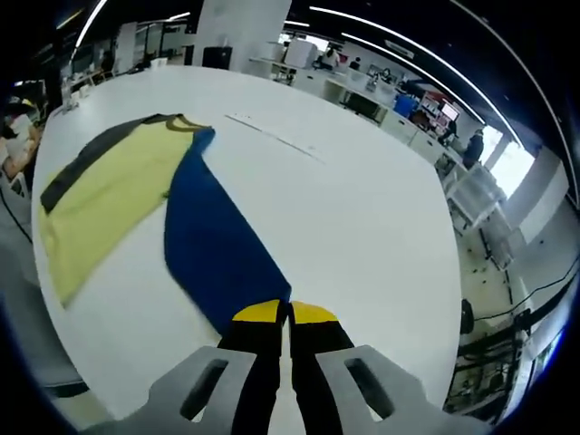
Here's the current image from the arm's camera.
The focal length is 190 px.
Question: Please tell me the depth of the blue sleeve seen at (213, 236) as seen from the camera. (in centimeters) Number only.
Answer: 21.5

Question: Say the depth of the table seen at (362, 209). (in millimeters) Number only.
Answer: 335

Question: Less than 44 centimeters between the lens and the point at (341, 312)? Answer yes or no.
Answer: yes

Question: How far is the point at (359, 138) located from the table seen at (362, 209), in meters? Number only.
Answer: 0.373

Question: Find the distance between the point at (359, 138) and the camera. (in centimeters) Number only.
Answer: 58.1

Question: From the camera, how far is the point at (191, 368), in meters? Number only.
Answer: 0.047

